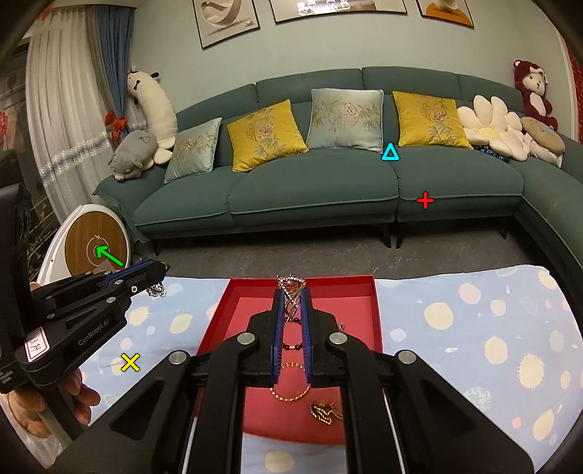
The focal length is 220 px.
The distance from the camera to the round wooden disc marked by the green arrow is 90 cm.
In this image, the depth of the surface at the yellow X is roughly 29 cm.
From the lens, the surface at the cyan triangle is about 97 cm away.
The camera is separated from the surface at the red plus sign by 73 cm.
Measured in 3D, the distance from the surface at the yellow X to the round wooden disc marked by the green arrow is 99 cm.
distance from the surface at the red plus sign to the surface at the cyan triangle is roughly 37 cm
